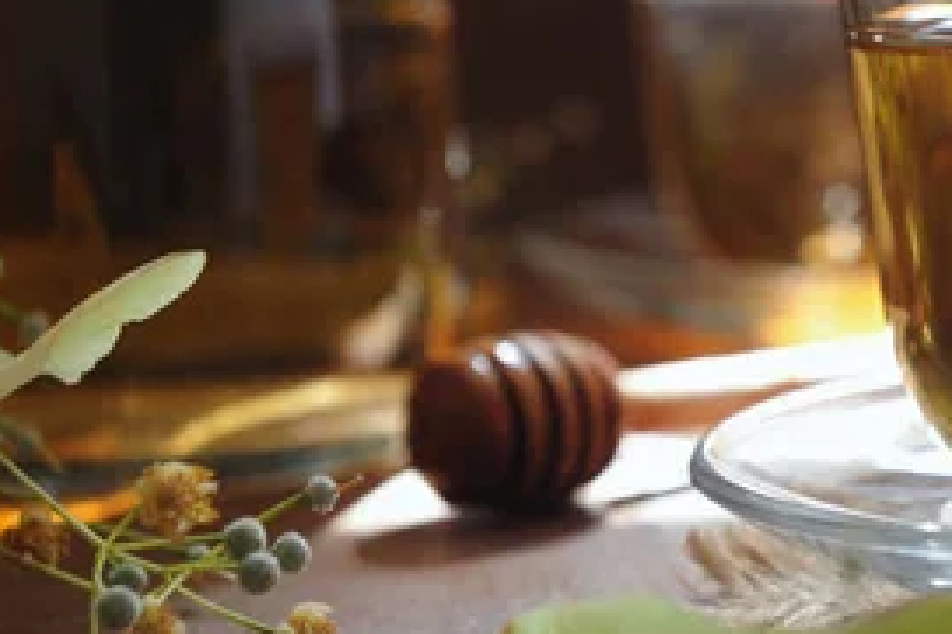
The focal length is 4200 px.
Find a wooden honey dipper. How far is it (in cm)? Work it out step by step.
Location: (575, 408)
Edge pixels: (407, 439), (883, 352)
Size in the image = √((883 - 407)² + (439 - 352)²) = 484 px
Actual size ≈ 6.9 cm
Distance = focal length · actual size / size in the image = 4200 · 6.9 / 484 = 59.9 cm
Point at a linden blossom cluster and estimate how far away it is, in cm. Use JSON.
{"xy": [173, 572], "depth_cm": 50.2}
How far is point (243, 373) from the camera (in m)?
0.628
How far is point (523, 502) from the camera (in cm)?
59.9
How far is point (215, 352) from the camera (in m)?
0.624
